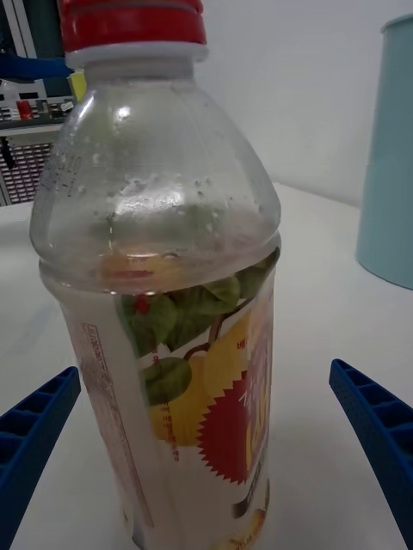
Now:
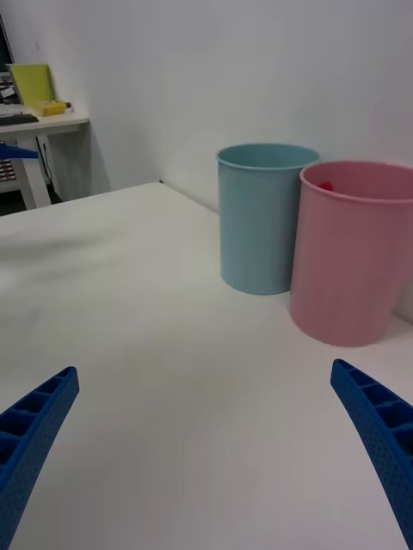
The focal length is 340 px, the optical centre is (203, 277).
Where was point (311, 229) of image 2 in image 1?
out of view
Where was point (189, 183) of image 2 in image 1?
[273, 161]
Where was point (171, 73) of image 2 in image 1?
[257, 13]
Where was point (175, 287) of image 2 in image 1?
[285, 280]
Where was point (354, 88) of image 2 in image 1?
out of view
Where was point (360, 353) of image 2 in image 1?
out of view
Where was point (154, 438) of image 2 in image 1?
out of view
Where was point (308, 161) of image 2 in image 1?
out of view
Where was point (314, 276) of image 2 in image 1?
out of view
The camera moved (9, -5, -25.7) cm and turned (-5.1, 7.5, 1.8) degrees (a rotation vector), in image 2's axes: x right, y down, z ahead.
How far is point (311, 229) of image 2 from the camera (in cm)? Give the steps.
Same point in image 1: out of view, so can't triangulate
Estimated depth ≈ 43.0 cm
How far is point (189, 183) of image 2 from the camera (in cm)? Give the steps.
Same point in image 1: (273, 161)
Lens distortion: small
Without the rotation = (273, 161) rotated by (5.1, -7.5, -1.8) degrees = (225, 127)
Disparity in y = 127 - 183 = -56 px
Pixels from centre = 127 - 277 = -150 px
Depth = (focal length × move down - pixels from centre × move ahead) / disparity = (340 × (-5) - (-150) × (-25.7)) / (-56) = (-1700 - 3855) / (-56) = -5555 / (-56) = 99.2 cm
